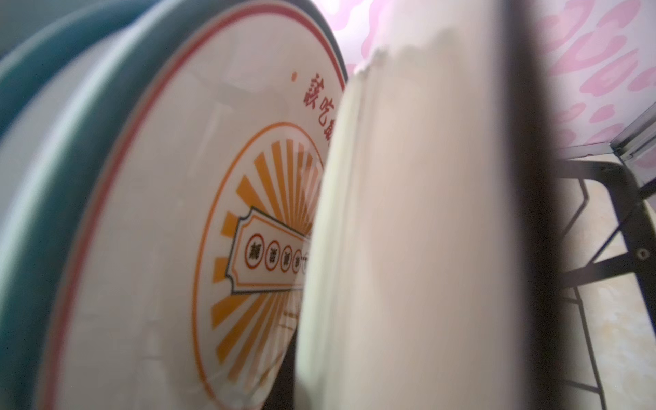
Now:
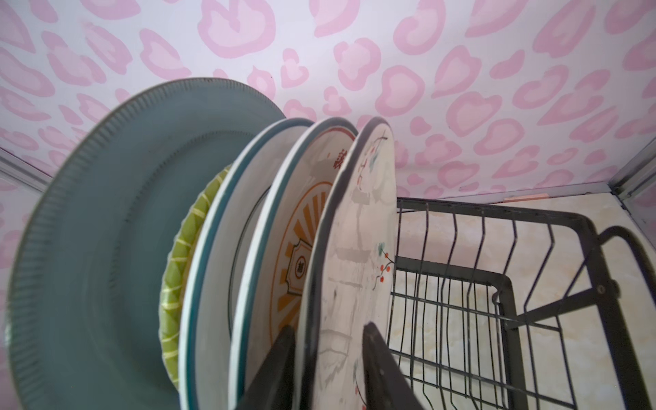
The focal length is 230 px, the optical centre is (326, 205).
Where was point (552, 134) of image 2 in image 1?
[562, 86]
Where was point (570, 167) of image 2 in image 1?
[574, 126]
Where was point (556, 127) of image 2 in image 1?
[567, 77]
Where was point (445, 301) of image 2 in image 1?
hidden
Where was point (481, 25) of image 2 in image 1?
out of view
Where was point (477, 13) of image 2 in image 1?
out of view
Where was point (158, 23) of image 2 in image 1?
out of view
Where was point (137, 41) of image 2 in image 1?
out of view
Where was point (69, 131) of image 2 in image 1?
out of view
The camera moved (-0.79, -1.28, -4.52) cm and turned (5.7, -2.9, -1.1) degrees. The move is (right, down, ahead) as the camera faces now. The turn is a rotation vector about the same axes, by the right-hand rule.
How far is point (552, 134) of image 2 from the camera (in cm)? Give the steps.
In image 1: (562, 86)
Lens distortion: small, but non-square pixels can throw off triangulation
Depth ≈ 37.3 cm
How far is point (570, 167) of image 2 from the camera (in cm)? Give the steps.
In image 1: (574, 126)
Lens distortion: small
With the camera's turn undone = (574, 126) rotated by (-5.7, 2.9, 1.1) degrees = (594, 152)
Parallax in x = 594 - 570 = 24 px
Pixels from centre = 594 - 326 = 268 px
Depth = (focal length × move right - pixels from centre × move ahead) / parallax = (230 × (-0.79) - 268 × (-4.52)) / 24 = (-181.7 - (-1211.36)) / 24 = 1029.66 / 24 = 42.9 cm
